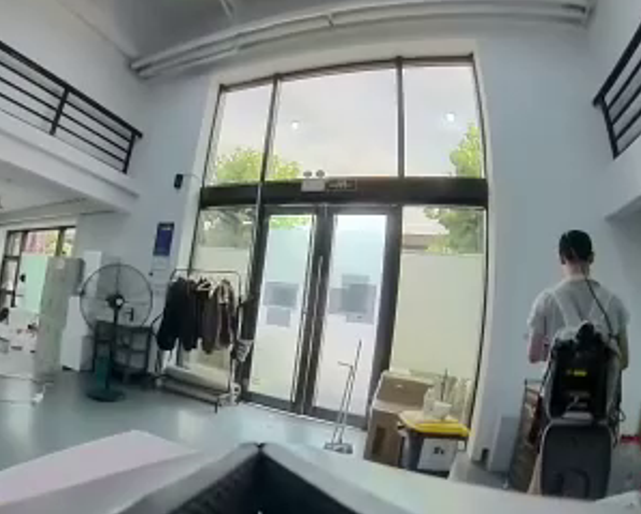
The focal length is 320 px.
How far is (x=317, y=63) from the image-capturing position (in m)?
4.161

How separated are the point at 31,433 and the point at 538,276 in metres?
4.592

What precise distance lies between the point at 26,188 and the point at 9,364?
2710 millimetres

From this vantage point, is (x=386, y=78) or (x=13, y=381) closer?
(x=13, y=381)

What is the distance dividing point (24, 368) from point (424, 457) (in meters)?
4.843

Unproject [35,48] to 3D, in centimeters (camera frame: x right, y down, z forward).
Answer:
(-332.3, -272.0, 268.2)

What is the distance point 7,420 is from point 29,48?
4.205 meters

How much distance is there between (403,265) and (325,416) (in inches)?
73.41

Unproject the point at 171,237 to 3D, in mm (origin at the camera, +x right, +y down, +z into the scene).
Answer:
(-1924, -275, 3912)

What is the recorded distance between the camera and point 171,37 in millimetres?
4444

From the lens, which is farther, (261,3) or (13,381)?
(261,3)

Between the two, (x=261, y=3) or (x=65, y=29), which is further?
(x=261, y=3)

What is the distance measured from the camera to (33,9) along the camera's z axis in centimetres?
253.6

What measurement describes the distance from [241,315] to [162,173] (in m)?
2.359

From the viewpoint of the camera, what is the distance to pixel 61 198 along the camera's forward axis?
161.25 inches

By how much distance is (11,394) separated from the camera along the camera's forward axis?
7.047 ft

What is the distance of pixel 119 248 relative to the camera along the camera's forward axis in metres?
4.125

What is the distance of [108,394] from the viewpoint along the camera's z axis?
277.2 cm

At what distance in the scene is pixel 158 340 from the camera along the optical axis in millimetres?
3471

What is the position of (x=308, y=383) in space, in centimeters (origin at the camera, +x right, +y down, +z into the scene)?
(-10.2, 143.3, 351.8)

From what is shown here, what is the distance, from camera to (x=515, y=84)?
11.024ft
